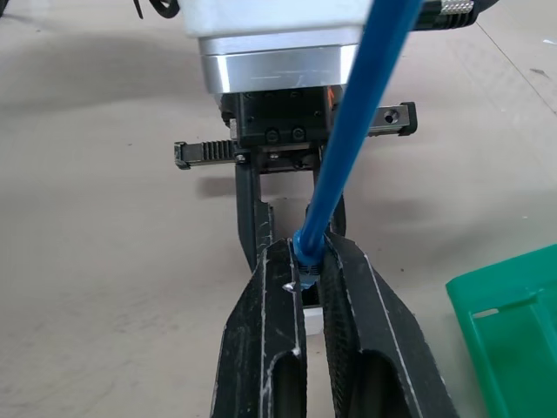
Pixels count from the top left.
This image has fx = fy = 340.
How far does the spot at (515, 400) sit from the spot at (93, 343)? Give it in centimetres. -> 15.9 cm
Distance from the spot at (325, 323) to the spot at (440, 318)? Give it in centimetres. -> 9.7 cm
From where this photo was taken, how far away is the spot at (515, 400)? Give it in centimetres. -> 11.5 cm
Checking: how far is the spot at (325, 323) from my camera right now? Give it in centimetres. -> 8.4 cm
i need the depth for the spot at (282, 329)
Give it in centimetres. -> 6.1 cm
